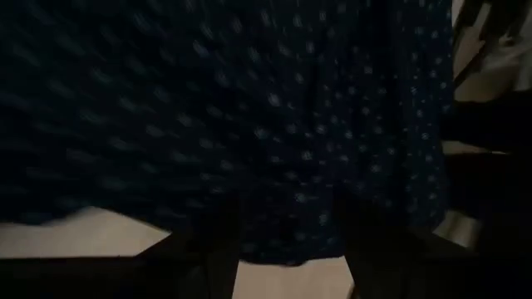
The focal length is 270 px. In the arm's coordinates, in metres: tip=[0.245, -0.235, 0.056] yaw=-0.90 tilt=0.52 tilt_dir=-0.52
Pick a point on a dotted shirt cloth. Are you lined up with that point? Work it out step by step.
Dotted shirt cloth: pixel (126, 132)
Where the gripper would land: (249, 175)
Error right in the image ≈ -0.058 m
Error up in the image ≈ 0.027 m
Image right, in the arm's axes = (cos(yaw), sin(yaw)) = (cos(-0.90), sin(-0.90)) = (0.622, -0.783)
Image up, in the arm's axes = (-sin(yaw), cos(yaw)) = (0.783, 0.622)
Move = error right * image right + error up * image up = -0.058 * (0.622, -0.783) + 0.027 * (0.783, 0.622) = (-0.015, 0.062) m
Goal = tip + move = (0.245, -0.235) + (-0.015, 0.062) = (0.230, -0.173) m
Distance to move = sqrt((-0.015)^2 + 0.062^2) = 0.064 m
Lined up (within 0.02 m)? 0.064 >= 0.02, so no
